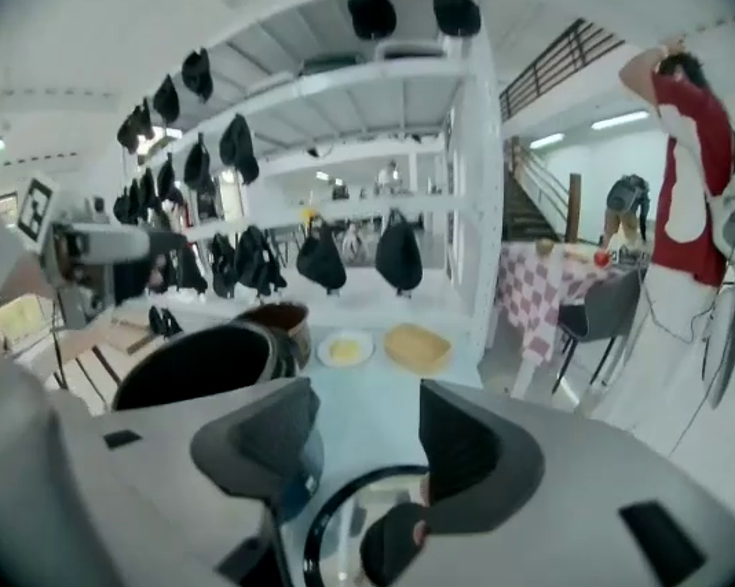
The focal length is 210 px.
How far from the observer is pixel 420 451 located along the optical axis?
29.7cm

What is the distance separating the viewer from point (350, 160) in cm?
493.3

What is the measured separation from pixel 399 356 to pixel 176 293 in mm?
1302

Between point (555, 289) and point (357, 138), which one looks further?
point (357, 138)

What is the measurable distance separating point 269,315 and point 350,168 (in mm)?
5653

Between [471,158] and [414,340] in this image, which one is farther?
[471,158]

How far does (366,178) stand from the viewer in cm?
512.0

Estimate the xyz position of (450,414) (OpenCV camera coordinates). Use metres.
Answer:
(0.037, 0.054, 0.082)

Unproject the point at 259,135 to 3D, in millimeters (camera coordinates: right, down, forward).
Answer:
(-525, -756, 772)

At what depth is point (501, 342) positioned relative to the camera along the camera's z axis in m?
1.453

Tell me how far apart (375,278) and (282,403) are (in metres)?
1.076

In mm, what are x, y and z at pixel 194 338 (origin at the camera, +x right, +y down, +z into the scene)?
(-277, 76, 274)

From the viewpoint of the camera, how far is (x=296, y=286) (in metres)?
1.059

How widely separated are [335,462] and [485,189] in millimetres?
763

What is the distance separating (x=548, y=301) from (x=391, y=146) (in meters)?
5.574

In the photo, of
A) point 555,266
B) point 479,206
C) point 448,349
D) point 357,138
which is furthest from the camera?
point 357,138

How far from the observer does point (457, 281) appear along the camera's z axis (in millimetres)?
1107

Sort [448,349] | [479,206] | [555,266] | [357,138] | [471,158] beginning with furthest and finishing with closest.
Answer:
[357,138] > [471,158] > [555,266] > [479,206] > [448,349]

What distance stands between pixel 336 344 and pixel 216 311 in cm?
72.1

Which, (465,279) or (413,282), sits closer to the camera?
(413,282)

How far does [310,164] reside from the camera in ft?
16.232

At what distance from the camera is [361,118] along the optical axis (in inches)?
31.47

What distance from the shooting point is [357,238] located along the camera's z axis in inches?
104.68
